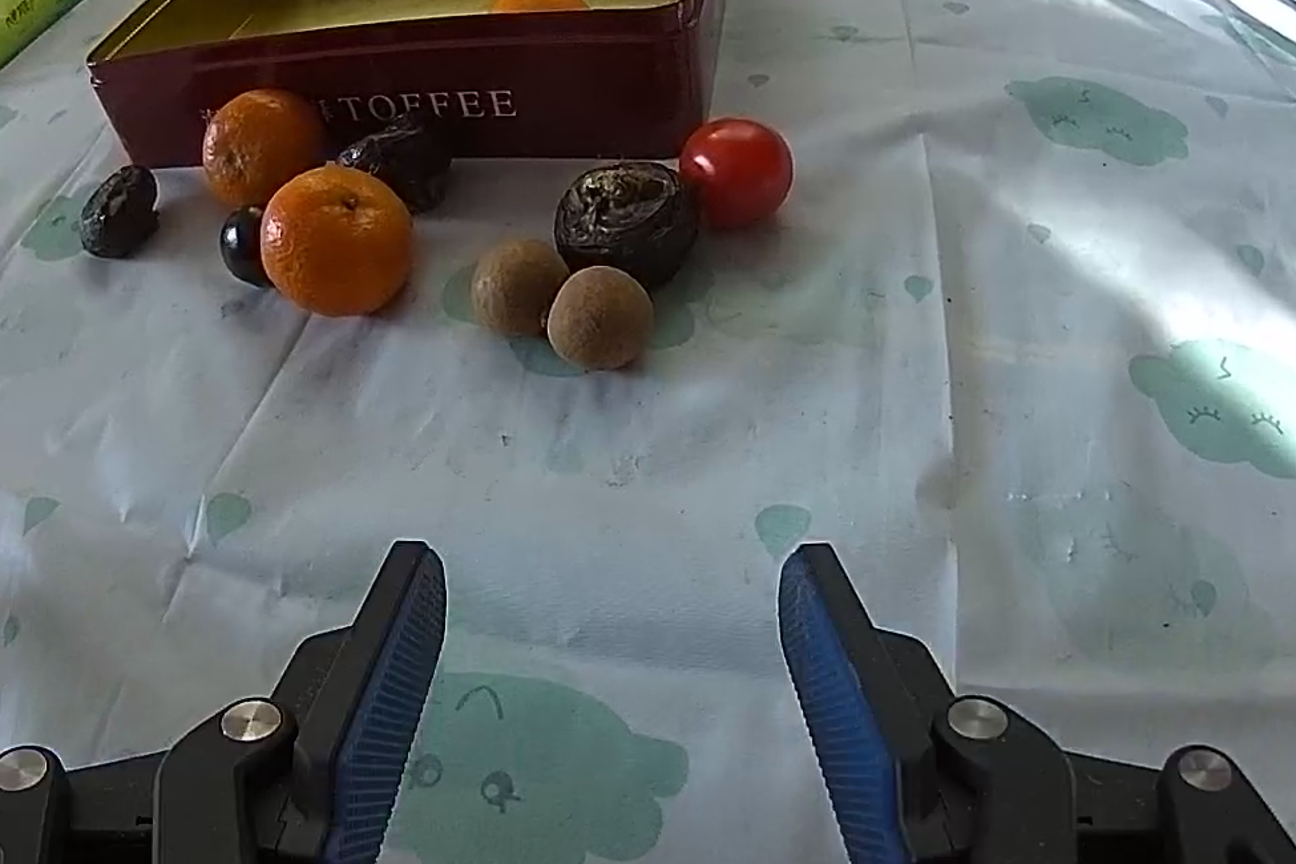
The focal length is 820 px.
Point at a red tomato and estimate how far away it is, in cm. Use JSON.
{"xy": [738, 173], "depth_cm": 20.9}
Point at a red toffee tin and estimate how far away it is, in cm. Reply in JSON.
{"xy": [589, 76], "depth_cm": 22.9}
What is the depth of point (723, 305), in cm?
20.6
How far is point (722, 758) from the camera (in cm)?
13.6
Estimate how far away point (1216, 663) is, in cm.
12.8
